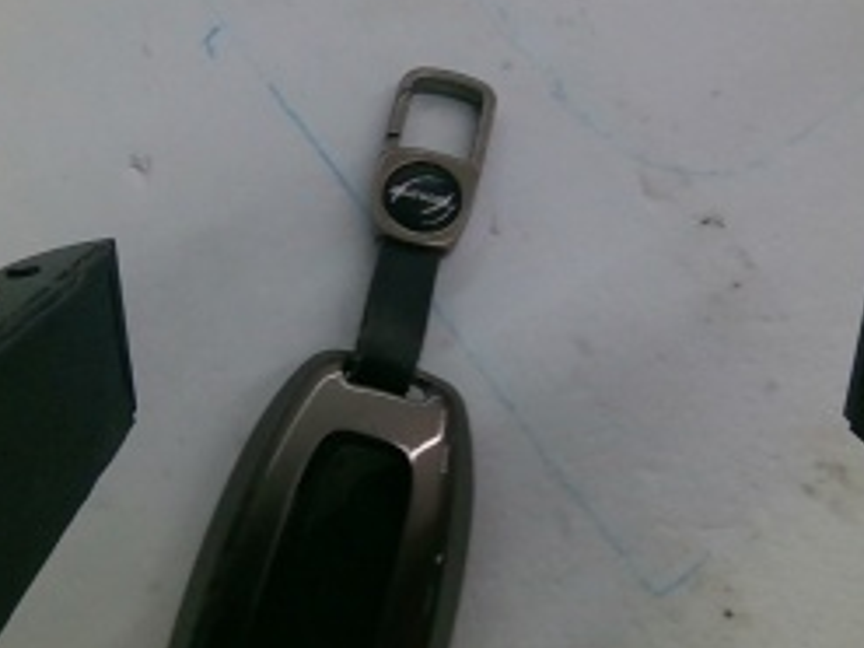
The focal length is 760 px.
farther from viewpoint the key tag near (327,572) vs the carabiner clip near (425,180)	carabiner clip
the carabiner clip near (425,180) physical width (cm)	2
the carabiner clip near (425,180)–the key tag near (327,572) distance (cm)	7
